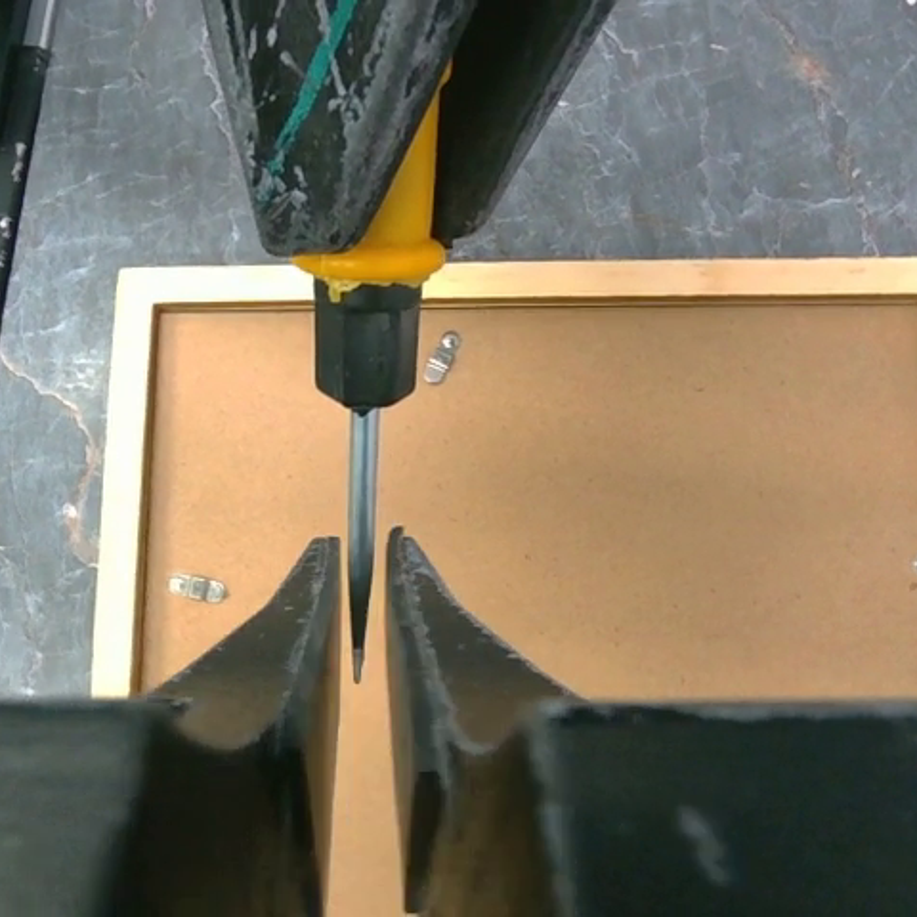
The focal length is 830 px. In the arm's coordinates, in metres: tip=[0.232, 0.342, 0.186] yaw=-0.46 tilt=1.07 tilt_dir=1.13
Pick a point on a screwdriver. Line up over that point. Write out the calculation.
Screwdriver: at (373, 276)
Spot straight below the gripper: (363, 554)
Error right in the image: about 0.004 m
Error up in the image: about 0.029 m
Image right, in the arm's axes = (cos(yaw), sin(yaw)) = (cos(-0.46), sin(-0.46)) = (0.896, -0.444)
Image up, in the arm's axes = (-sin(yaw), cos(yaw)) = (0.444, 0.896)
Move = error right * image right + error up * image up = 0.004 * (0.896, -0.444) + 0.029 * (0.444, 0.896) = (0.016, 0.024) m
Target = tip + move = (0.232, 0.342) + (0.016, 0.024) = (0.248, 0.366) m
Distance to move = sqrt(0.016^2 + 0.024^2) = 0.029 m
Lined up to begin with (within 0.02 m)? 0.029 >= 0.02, so no
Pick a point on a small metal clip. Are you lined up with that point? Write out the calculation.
Small metal clip: at (440, 362)
Spot straight below the gripper: (363, 554)
Error right in the image: about 0.022 m
Error up in the image: about 0.087 m
Image right, in the arm's axes = (cos(yaw), sin(yaw)) = (cos(-0.46), sin(-0.46)) = (0.896, -0.444)
Image up, in the arm's axes = (-sin(yaw), cos(yaw)) = (0.444, 0.896)
Move = error right * image right + error up * image up = 0.022 * (0.896, -0.444) + 0.087 * (0.444, 0.896) = (0.058, 0.068) m
Target = tip + move = (0.232, 0.342) + (0.058, 0.068) = (0.290, 0.410) m
Distance to move = sqrt(0.058^2 + 0.068^2) = 0.089 m
Lined up (within 0.02 m)? 0.089 >= 0.02, so no
